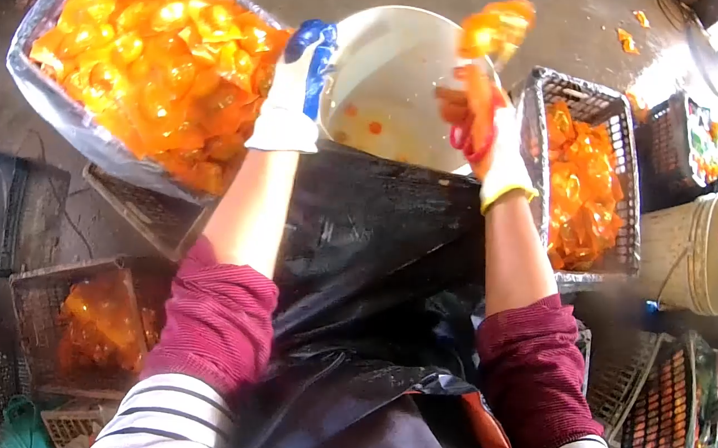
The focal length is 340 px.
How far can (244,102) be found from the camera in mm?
487

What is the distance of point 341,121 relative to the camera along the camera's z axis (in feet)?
2.579

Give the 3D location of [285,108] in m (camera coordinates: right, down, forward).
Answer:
(-0.071, -0.114, 0.318)

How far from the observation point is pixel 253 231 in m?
0.310

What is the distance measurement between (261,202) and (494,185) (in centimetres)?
24.1

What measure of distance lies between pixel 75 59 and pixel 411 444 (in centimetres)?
59.7

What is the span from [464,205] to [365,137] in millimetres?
479

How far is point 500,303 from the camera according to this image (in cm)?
32.6

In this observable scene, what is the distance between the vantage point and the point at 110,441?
0.125 metres

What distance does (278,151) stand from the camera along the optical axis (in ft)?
1.068

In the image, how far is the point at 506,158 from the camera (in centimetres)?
34.7

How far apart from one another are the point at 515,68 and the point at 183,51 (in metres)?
1.004

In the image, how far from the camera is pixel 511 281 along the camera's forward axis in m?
0.326

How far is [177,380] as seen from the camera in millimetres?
182

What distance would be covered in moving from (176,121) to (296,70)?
262mm

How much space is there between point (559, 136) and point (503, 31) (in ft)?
1.527

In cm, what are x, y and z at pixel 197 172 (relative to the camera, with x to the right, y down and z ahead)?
(-25.8, -8.2, 50.4)

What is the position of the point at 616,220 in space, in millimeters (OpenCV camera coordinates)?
(625, -1, 652)
